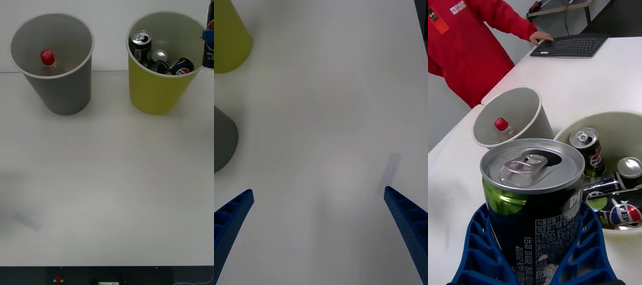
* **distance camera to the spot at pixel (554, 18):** 1.546 m.
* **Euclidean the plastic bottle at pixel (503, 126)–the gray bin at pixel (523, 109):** 0.113 m.
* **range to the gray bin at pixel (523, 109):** 0.553 m.
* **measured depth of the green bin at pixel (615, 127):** 0.336 m.
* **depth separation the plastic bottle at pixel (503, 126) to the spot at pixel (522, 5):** 0.999 m.
